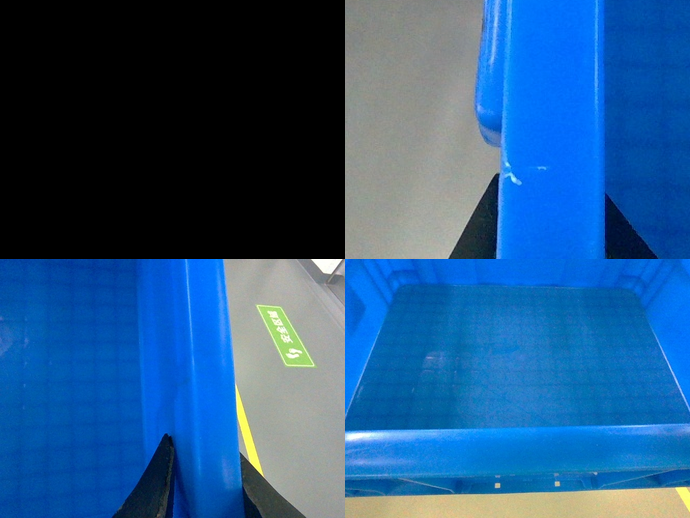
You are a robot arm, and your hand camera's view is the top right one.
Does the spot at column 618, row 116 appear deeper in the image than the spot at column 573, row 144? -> Yes
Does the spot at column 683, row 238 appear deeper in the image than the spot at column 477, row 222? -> Yes
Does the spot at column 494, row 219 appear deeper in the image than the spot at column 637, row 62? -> No
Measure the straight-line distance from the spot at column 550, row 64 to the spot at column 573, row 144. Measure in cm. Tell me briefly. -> Somewhere around 1.3 cm.
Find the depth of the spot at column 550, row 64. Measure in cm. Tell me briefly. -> It's roughly 6.7 cm from the lens.
